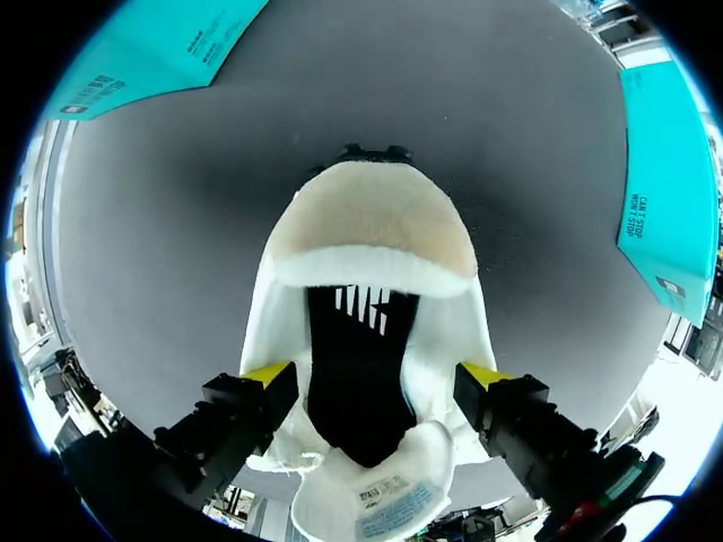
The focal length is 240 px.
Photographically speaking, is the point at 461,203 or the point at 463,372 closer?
the point at 463,372

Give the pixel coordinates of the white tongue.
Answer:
(379, 492)

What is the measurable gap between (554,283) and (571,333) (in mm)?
80

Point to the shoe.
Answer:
(374, 225)

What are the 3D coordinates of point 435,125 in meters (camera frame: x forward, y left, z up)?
(0.134, -0.039, 0.103)

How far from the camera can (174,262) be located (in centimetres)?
15.2

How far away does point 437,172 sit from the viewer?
144mm

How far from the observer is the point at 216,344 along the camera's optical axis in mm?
177

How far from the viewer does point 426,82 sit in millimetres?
123

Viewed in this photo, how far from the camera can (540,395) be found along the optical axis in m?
0.063

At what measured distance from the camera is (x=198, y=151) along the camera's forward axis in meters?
0.127

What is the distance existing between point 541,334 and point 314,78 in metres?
0.294

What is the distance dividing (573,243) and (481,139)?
12.9cm

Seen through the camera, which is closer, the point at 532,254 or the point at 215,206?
the point at 215,206

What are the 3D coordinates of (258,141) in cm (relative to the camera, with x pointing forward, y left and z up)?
(13.1, 8.3, 9.5)

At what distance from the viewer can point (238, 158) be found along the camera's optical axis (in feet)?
0.437

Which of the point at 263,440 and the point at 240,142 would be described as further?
the point at 240,142

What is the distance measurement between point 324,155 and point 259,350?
0.122 m

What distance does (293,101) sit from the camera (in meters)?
0.123
